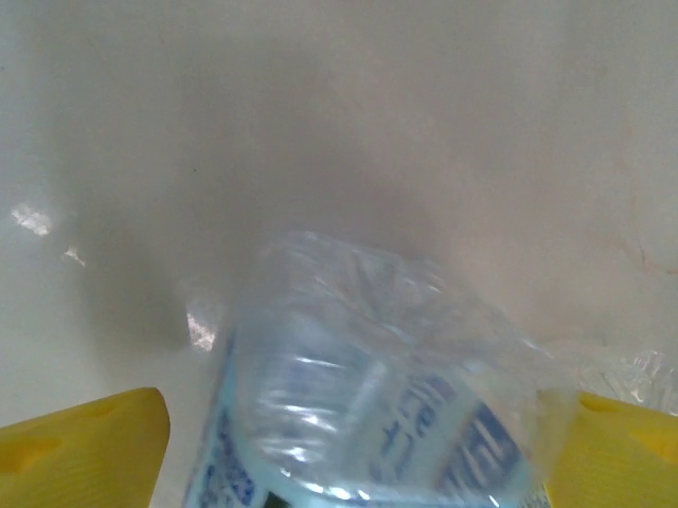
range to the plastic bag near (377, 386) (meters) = 0.101
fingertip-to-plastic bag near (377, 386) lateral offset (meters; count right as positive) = 0.008
